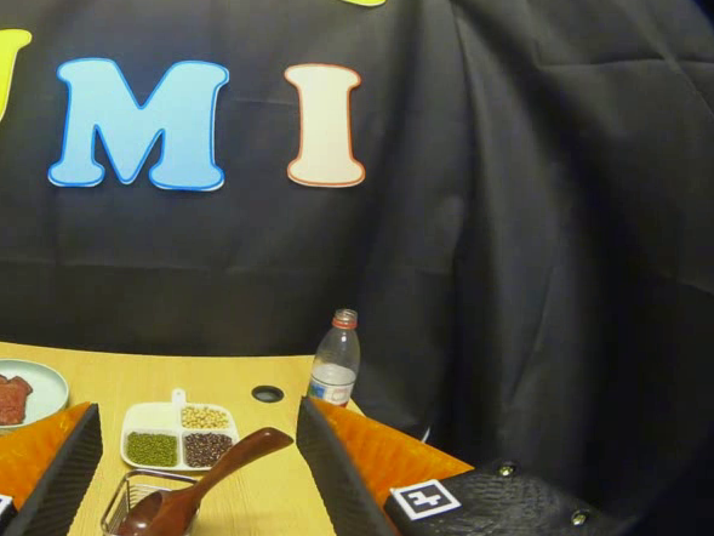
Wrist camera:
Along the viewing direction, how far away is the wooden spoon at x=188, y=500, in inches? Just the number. 9.7
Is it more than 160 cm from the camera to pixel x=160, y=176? no
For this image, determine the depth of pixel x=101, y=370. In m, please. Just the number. 0.553
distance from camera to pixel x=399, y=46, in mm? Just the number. 799
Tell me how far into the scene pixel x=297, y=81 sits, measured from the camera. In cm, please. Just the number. 72.0
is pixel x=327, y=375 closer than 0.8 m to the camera yes
